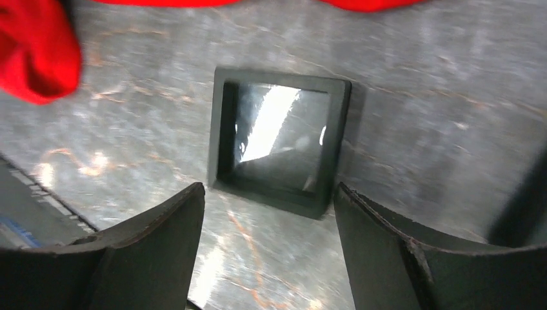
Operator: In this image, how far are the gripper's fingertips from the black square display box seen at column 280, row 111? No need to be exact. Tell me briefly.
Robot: 43 mm in a straight line.
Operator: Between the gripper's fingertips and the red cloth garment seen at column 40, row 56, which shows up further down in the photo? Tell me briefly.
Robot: In the photo, the gripper's fingertips appear further down.
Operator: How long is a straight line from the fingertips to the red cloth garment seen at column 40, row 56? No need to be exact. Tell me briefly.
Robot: It's 190 mm.
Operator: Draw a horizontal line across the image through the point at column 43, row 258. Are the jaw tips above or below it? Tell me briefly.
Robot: The jaw tips appear above the point at column 43, row 258 in the image.
